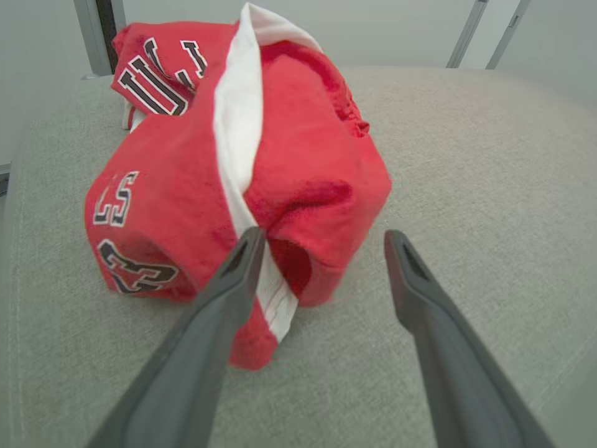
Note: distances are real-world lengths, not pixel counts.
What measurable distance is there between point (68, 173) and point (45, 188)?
18mm

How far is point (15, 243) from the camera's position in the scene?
21.1 cm

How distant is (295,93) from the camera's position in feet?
0.46

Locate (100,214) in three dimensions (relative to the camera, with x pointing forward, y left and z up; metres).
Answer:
(0.115, 0.071, 0.003)

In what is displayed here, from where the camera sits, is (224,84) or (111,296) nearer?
(224,84)

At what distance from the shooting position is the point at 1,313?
0.584ft

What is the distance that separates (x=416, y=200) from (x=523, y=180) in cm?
14.9

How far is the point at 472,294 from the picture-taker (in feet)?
0.62

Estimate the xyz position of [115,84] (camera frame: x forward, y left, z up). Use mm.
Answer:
(239, 139, 106)

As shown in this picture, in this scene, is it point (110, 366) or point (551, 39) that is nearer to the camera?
point (110, 366)

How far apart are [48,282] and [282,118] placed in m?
0.17

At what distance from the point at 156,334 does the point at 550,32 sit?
104.7 centimetres

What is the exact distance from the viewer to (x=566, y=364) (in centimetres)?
16.9

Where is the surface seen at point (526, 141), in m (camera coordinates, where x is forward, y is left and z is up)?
(0.362, -0.292, 0.106)

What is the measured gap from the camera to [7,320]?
6.92 inches

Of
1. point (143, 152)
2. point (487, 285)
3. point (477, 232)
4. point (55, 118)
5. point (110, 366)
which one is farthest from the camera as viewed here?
point (55, 118)

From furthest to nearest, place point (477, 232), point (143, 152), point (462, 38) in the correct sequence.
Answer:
point (462, 38) > point (477, 232) > point (143, 152)

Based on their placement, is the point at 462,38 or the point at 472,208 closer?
the point at 472,208

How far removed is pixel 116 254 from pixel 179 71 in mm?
166

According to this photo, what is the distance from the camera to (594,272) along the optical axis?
0.705 feet

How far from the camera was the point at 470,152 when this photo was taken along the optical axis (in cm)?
31.6

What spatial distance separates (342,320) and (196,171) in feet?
0.36

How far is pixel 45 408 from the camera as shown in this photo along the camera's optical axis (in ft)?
0.48
